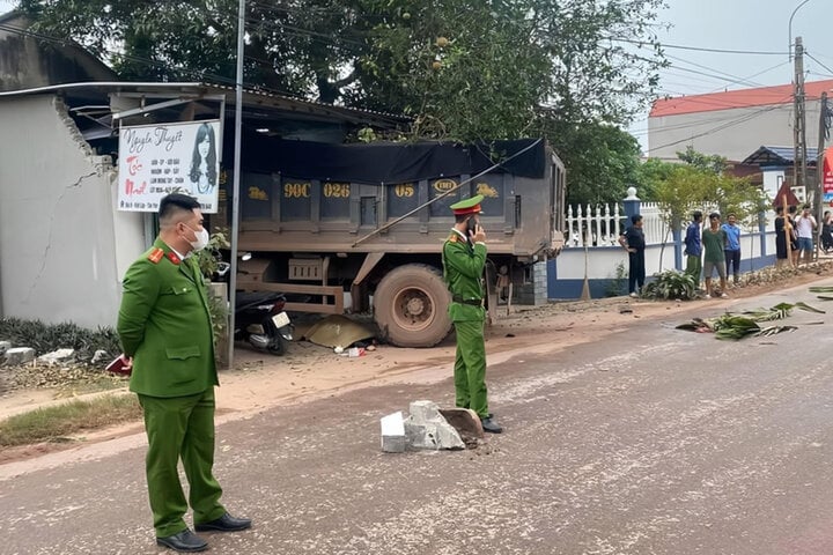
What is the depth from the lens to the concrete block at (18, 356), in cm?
871.1
